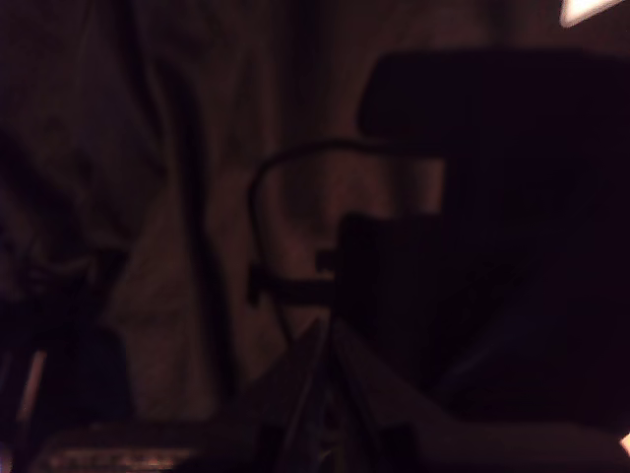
Using depth, how far is the point at (332, 77) from the point at (414, 52)? Round it.

Around 4 centimetres.

Camera distance of the point at (414, 52)? Round it.

Around 19 centimetres.

the depth at the point at (336, 52)? Round it.

Around 20 centimetres.

Can you measure the point at (457, 33) to the point at (336, 52)? Round it.

Around 5 centimetres.

Give me the range from the camera to the point at (457, 33). Round it.

Around 18 centimetres.

